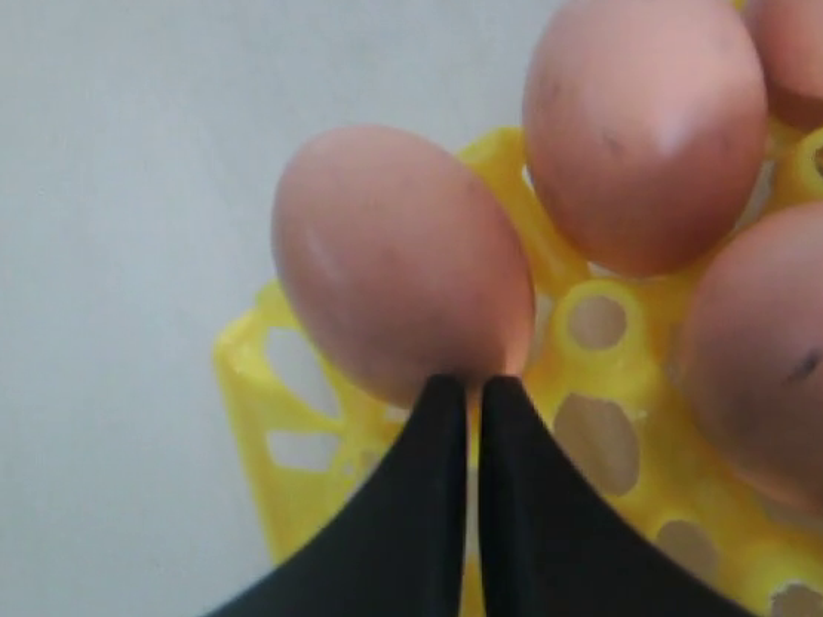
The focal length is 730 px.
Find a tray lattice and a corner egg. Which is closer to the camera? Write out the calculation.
Tray lattice: at (260, 373), depth: about 15.8 cm
Corner egg: at (393, 252), depth: about 11.1 cm
Compare the depths: 11.1 < 15.8
Closer to the camera: corner egg
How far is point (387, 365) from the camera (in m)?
0.116
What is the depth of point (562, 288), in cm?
13.4
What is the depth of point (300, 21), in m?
0.254
